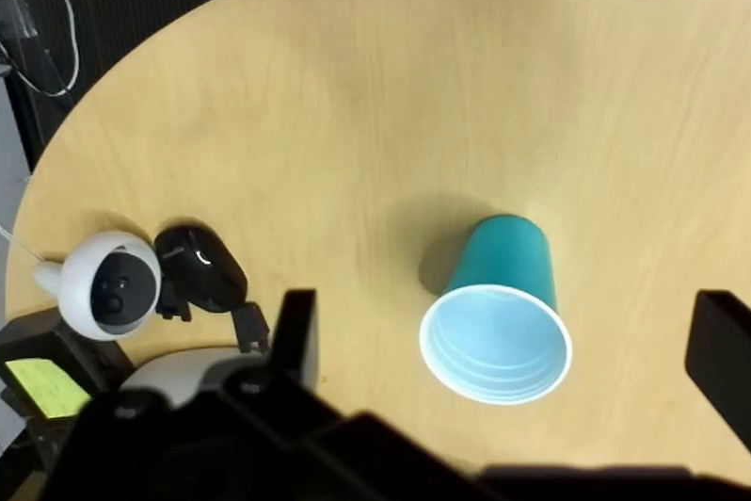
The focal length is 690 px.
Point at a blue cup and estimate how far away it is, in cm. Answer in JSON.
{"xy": [493, 331], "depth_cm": 50.6}
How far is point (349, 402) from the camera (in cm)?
66.2
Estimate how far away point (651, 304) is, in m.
0.535
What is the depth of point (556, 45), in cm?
45.1
